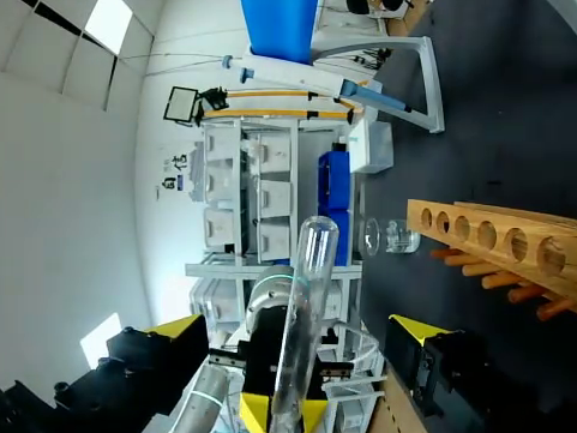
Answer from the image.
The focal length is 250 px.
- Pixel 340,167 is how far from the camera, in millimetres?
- Estimated at 1730 millimetres.
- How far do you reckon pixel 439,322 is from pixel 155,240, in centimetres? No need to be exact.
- Estimated: 268 centimetres.
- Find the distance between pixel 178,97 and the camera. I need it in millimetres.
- 1526 millimetres.
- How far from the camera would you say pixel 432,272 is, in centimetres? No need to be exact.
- The depth is 34 centimetres.
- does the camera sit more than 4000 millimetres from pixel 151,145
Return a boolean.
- false
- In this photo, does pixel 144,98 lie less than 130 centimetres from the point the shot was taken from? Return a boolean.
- false
